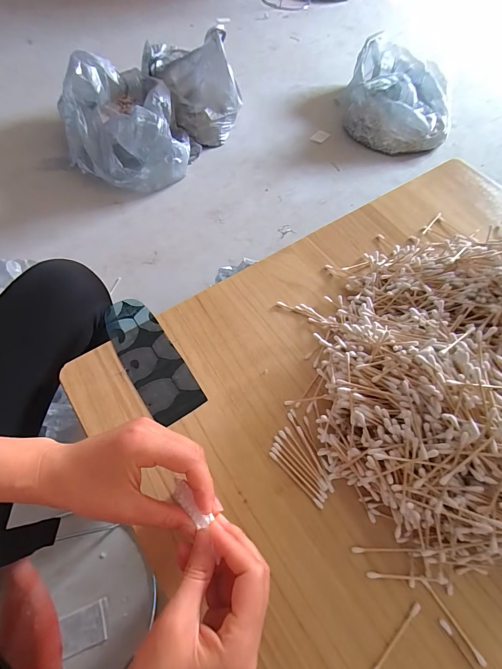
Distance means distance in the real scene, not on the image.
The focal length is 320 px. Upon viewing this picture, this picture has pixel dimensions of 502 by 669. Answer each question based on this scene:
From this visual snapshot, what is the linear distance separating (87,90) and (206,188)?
1.821 ft

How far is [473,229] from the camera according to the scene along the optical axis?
1.723ft

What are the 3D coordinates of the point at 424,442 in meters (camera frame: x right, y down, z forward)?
(0.154, 0.096, 0.290)

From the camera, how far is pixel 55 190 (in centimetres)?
123.7

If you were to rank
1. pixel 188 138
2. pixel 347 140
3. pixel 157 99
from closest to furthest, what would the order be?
pixel 157 99, pixel 188 138, pixel 347 140

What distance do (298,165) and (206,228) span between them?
557 mm

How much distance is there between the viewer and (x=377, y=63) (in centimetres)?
152.5

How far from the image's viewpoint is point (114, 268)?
1051mm

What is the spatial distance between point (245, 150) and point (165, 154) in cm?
41.4

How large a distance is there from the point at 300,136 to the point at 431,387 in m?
1.495

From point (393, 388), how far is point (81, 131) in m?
1.427

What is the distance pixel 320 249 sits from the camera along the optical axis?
0.481 meters

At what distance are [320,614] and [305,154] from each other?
1.549m

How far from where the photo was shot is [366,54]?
59.17 inches

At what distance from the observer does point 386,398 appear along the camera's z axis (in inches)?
12.59

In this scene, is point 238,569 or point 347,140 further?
point 347,140

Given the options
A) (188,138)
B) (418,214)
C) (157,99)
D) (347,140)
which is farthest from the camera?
(347,140)

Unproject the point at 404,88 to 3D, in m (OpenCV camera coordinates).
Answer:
(0.635, -1.016, 1.329)

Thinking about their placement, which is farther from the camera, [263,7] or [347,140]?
[263,7]

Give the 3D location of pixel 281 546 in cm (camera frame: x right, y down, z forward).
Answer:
(2.8, 20.1, 30.8)

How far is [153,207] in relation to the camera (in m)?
1.209

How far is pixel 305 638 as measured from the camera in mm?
278
